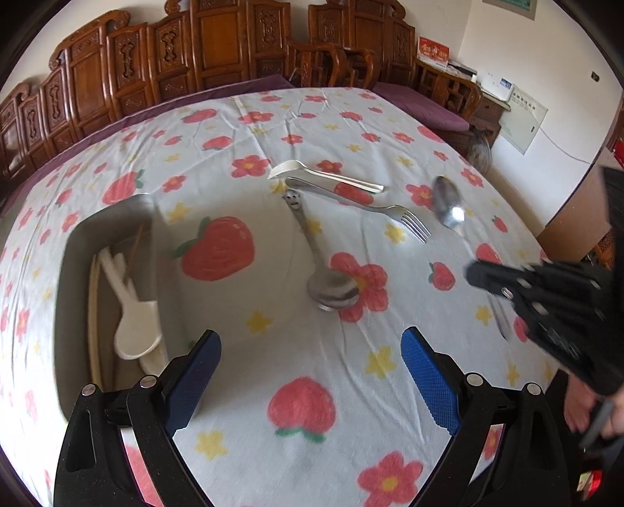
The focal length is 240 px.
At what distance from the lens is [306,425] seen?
14.9 cm

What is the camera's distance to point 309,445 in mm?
140

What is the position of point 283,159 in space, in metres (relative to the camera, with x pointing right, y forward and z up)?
(-0.040, 0.316, 0.150)

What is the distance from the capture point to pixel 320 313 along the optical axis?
0.654 feet

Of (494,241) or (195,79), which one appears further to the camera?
(195,79)

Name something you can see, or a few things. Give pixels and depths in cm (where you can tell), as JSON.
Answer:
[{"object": "white plastic spoon", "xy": [139, 330], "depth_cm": 14.9}, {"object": "metal tray", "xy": [72, 273]}, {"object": "fork", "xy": [390, 213], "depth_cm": 26.0}]

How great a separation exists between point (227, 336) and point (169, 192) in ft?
0.697

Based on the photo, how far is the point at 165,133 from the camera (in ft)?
1.187

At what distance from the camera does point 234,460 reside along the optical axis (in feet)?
0.418

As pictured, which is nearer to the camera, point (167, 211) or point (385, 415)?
point (385, 415)

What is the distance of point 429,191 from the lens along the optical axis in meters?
0.308

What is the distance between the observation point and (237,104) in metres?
0.438

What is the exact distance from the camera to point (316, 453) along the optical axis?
0.137 m

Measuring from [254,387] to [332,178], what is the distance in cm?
24.5

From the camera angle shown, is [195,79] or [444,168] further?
[195,79]

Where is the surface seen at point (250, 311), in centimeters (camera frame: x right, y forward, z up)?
(-5.1, 19.5, -3.8)

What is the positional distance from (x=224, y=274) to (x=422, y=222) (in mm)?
235

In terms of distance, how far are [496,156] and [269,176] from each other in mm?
1841
